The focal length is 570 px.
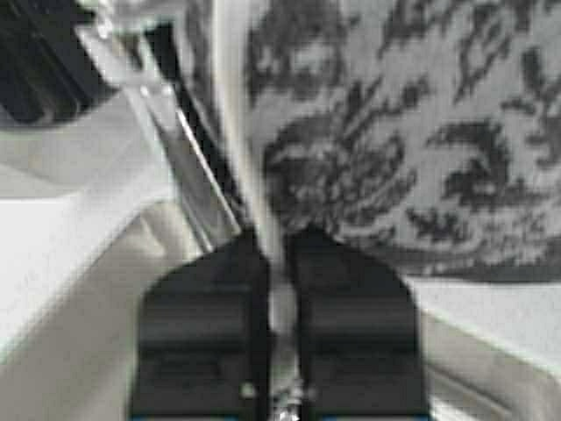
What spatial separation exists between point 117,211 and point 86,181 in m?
0.04

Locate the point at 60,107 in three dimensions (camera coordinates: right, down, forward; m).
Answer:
(-0.142, -0.053, 0.329)

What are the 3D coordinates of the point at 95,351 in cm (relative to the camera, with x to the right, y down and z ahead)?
(-16.2, 12.0, 43.7)

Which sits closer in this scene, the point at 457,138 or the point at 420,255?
the point at 457,138

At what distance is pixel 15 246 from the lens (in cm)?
41.5

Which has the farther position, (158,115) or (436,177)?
(436,177)

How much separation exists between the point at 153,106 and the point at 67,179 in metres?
0.34

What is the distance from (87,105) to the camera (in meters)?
0.35

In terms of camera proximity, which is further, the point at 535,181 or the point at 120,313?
the point at 120,313

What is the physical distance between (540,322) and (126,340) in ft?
1.04

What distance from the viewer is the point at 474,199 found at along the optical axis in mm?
193

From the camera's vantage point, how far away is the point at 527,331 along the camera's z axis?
1.064 ft

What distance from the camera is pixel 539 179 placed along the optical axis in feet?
0.58

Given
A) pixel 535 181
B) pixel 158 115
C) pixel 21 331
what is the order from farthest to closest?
pixel 21 331
pixel 535 181
pixel 158 115

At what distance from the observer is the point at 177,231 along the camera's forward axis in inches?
15.98

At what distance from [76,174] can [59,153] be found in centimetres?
2.7

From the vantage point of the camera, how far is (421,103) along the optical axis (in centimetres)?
14.8

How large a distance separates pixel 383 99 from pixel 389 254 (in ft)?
0.29

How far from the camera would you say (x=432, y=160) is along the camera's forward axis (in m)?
0.18

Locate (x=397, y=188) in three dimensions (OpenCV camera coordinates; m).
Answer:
(0.031, -0.003, 0.188)

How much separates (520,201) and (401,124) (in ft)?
0.20

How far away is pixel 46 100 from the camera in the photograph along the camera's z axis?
0.32 metres

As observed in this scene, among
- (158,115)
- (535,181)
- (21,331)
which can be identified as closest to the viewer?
(158,115)
